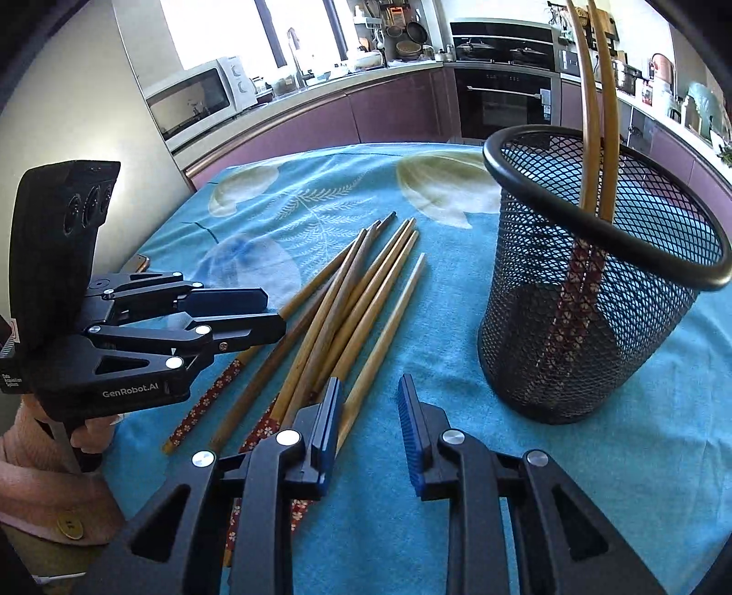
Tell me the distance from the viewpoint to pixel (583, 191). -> About 6.9 centimetres
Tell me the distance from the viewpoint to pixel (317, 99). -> About 72.4 centimetres
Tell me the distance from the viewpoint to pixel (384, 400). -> About 12.5 centimetres
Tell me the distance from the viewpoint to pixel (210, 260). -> About 23.9 centimetres
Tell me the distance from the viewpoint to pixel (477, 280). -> About 15.6 centimetres
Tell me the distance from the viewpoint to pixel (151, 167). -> About 34.5 centimetres
